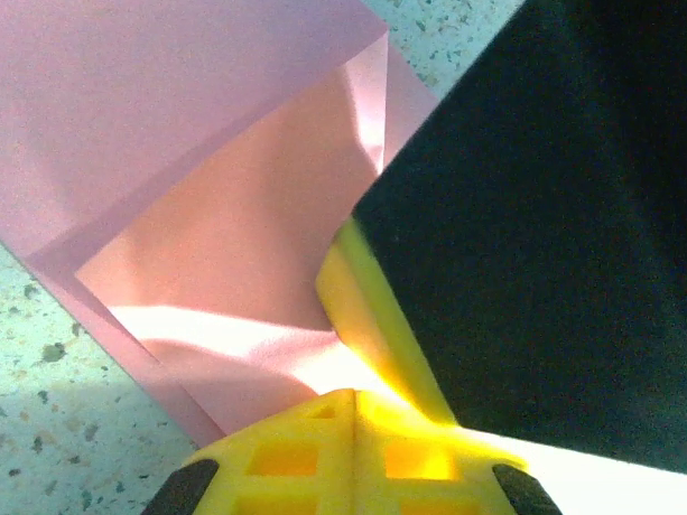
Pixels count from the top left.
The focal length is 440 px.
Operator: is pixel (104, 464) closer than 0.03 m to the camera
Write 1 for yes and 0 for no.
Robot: 0
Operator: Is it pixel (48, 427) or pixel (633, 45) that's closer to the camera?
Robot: pixel (633, 45)
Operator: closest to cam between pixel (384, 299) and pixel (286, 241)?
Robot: pixel (384, 299)
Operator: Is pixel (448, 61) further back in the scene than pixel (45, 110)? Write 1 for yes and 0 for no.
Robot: 1
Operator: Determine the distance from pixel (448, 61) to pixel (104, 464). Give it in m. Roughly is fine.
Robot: 0.13
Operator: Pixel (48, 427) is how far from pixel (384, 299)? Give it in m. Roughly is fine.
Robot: 0.07
